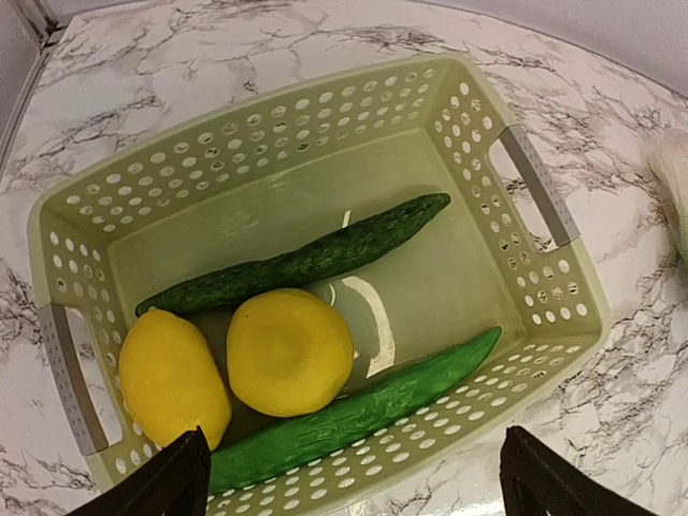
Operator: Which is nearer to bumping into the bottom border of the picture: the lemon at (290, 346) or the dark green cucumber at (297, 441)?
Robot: the dark green cucumber
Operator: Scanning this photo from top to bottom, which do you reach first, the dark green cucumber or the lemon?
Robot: the lemon
